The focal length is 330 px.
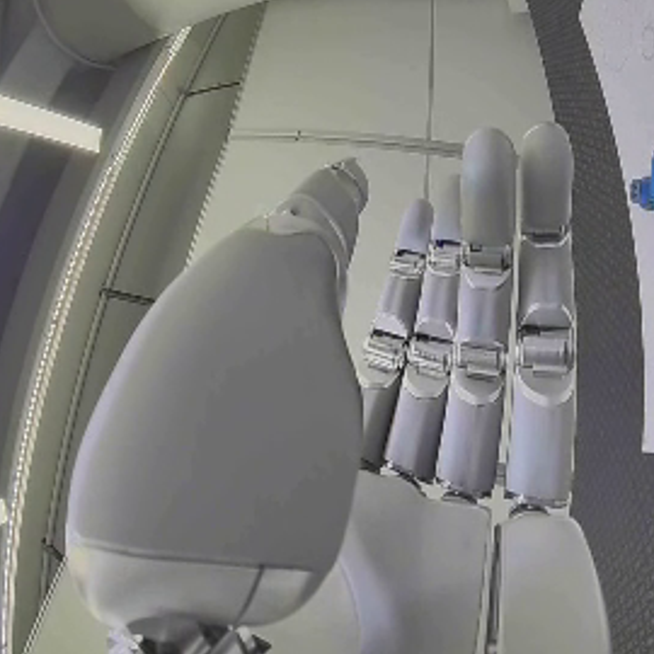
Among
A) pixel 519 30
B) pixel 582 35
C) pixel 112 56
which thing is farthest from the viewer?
pixel 112 56

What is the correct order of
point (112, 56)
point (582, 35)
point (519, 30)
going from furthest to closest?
point (112, 56) → point (519, 30) → point (582, 35)

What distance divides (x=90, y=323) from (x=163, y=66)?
134.0 centimetres

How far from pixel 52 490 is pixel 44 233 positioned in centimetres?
114.6

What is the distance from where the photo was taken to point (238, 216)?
122.4 cm

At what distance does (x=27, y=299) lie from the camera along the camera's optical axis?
130.1cm

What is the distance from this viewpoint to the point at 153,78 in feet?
5.18

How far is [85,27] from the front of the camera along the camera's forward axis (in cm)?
120.7

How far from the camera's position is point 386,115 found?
44.41 inches

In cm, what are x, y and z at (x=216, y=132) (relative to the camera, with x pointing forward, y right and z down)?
(171.4, -64.8, -90.5)

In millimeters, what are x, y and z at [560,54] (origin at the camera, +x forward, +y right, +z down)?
(341, 348, -307)

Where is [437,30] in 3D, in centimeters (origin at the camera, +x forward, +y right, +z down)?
(111.1, 47.7, -98.9)

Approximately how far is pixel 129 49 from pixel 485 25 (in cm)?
188.1

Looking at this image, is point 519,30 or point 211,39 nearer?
point 519,30

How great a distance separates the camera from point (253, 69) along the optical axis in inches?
52.16

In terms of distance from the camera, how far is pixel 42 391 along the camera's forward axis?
1.25 metres

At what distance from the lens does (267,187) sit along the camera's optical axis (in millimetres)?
1221

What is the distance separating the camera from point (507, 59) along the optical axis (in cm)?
102.2

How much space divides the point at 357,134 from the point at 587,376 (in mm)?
1057

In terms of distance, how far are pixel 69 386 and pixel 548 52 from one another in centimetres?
218.0

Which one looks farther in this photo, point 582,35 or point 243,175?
point 243,175

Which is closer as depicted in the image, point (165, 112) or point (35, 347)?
point (35, 347)

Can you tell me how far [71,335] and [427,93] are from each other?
1.95 m
